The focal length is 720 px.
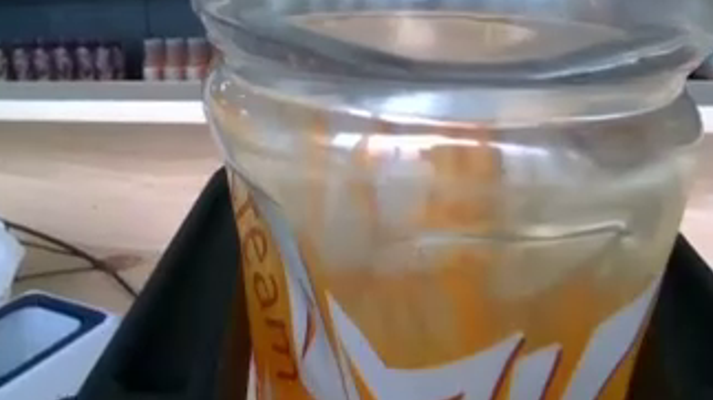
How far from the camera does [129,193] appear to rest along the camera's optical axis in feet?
2.46

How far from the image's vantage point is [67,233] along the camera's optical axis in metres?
0.79

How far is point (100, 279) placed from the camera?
0.71m

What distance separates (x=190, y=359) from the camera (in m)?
0.09

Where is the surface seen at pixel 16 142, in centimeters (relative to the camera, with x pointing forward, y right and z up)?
(77.9, -36.4, 6.2)

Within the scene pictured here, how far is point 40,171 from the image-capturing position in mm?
782

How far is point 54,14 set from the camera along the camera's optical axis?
228.3 centimetres

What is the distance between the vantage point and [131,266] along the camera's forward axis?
0.74 meters

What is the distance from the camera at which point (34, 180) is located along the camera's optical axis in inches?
31.07

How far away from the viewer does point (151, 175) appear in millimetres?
735
